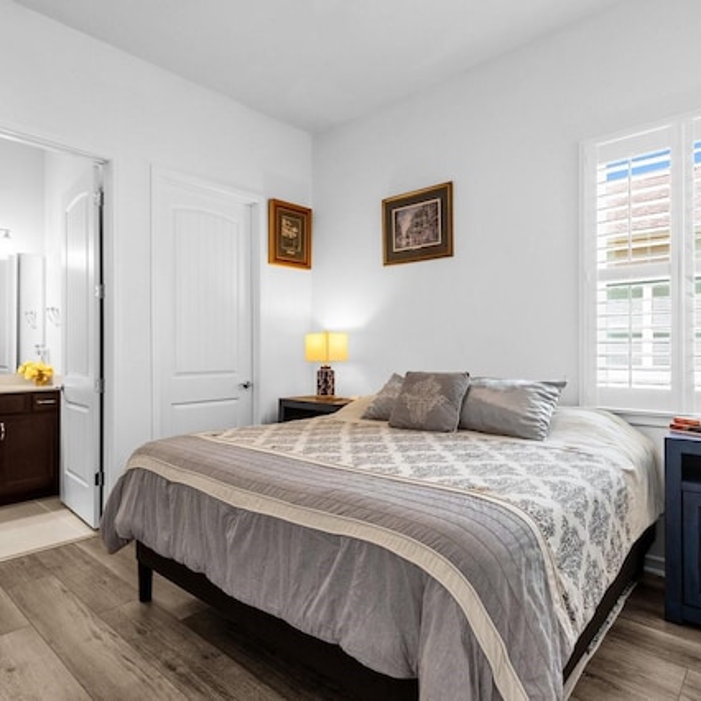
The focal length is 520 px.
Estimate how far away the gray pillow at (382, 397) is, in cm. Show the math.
Edge pixels: (397, 373), (374, 420)
Real size ≈ 30.7 cm
Size in the image = √((397 − 374)² + (420 − 373)²) = 52 px
Distance from the camera = focal length × real size ÷ size in the image = 520 × 30.7 ÷ 52 = 307.0 cm
